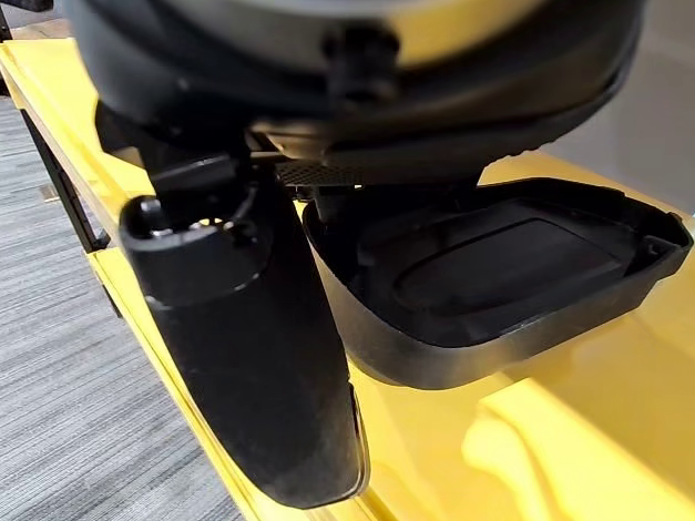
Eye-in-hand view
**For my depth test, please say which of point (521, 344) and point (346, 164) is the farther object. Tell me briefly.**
Point (521, 344) is further away.

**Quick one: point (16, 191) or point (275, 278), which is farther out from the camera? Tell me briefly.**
Point (16, 191) is farther.

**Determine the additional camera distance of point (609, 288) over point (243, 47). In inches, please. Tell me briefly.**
That's about 5.3in.

